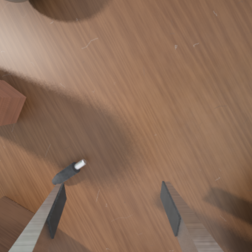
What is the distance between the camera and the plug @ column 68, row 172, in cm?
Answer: 12.5 centimetres
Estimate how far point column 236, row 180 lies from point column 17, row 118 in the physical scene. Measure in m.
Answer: 0.186 metres
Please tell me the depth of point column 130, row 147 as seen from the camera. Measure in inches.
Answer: 4.7 inches
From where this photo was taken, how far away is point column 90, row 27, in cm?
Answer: 10.9 centimetres
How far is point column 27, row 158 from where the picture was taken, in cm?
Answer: 14.4 centimetres
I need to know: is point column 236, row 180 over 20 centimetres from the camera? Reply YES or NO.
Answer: NO
